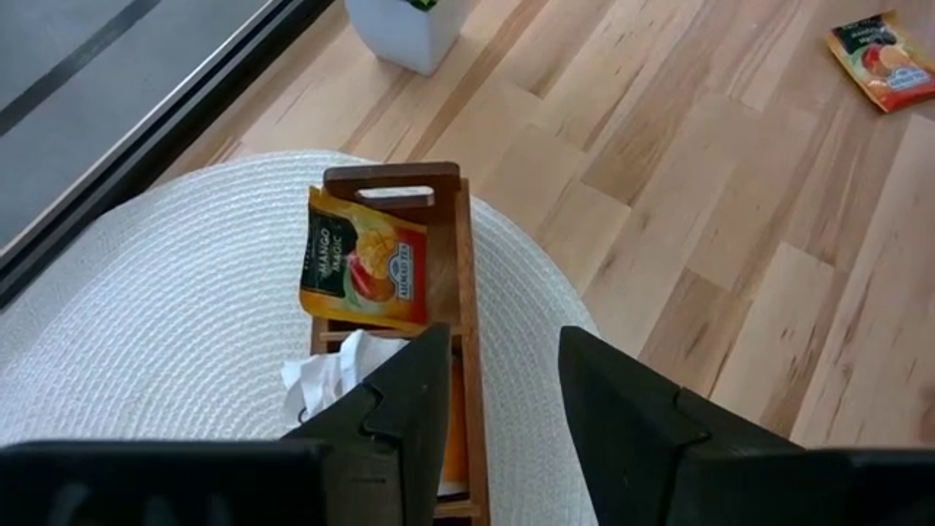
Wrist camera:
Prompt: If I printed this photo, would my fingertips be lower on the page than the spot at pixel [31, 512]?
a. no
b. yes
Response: a

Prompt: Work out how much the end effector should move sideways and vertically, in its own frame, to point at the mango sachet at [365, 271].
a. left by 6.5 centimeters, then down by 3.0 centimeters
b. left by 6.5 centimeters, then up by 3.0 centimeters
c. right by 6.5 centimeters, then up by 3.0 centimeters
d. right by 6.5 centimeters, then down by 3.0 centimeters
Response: a

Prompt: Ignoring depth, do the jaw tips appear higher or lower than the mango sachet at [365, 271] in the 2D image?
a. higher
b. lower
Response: b

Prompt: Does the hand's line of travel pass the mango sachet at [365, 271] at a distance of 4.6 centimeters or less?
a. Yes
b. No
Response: b

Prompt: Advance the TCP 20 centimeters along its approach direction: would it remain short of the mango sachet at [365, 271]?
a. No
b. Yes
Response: a

